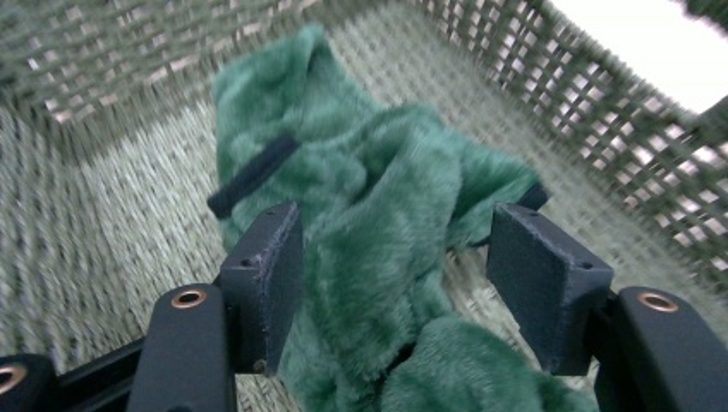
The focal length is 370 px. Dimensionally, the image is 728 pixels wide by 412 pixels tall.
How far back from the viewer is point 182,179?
0.229 meters

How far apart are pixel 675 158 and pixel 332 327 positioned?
16.2 cm

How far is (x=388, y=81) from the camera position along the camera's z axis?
0.244m

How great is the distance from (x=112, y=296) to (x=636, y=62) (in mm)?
344

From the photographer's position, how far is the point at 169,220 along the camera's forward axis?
0.219m

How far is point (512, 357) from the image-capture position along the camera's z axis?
129 millimetres

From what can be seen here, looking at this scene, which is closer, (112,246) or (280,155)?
(280,155)

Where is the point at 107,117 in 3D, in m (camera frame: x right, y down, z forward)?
(-0.175, -0.060, 0.252)

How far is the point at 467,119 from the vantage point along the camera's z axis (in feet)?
0.748

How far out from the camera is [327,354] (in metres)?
0.147

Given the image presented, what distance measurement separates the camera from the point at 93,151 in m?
0.242

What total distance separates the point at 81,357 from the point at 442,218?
0.520ft

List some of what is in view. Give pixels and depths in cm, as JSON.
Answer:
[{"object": "fur", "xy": [378, 198], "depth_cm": 14.8}]

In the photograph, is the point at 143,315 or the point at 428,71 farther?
the point at 428,71

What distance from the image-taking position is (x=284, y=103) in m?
0.218

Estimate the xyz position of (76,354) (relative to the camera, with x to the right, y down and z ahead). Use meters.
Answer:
(-0.118, 0.061, 0.152)

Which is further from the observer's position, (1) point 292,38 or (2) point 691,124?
(1) point 292,38

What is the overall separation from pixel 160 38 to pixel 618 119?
26.9cm
